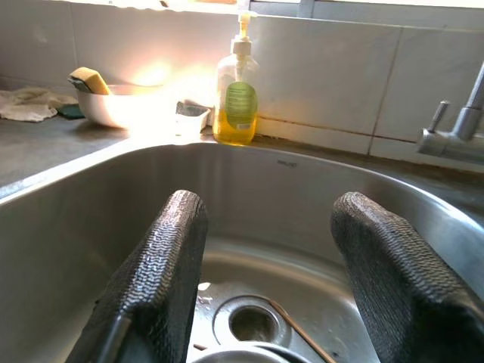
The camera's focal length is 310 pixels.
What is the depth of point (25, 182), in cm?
29.9
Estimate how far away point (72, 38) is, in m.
0.587
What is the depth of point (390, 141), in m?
0.470
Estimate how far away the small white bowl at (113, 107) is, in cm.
50.1
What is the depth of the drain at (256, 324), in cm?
43.5
